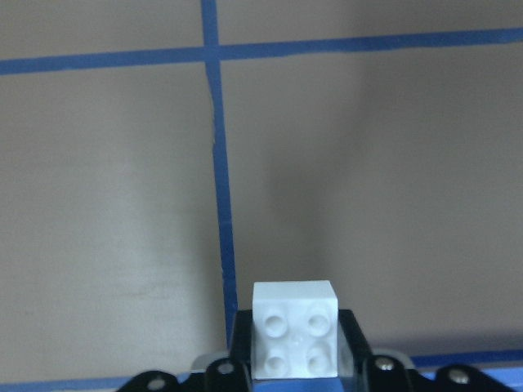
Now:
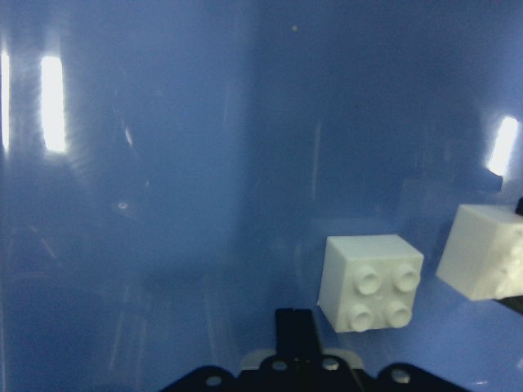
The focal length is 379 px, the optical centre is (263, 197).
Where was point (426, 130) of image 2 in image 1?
out of view
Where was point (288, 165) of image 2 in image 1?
out of view
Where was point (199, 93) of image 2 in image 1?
out of view
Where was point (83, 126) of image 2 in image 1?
out of view
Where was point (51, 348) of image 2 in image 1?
out of view
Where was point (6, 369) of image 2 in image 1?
out of view
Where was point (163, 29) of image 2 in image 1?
out of view
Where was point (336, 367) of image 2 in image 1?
on the gripper
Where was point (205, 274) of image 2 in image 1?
out of view
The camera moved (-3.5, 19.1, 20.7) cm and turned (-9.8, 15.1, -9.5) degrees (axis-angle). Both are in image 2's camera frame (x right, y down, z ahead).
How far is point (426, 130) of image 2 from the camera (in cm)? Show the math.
Match in image 1: out of view, so can't triangulate
Depth: about 14.8 cm
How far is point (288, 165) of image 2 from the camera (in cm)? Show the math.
Match in image 1: out of view, so can't triangulate
Depth: about 13.9 cm
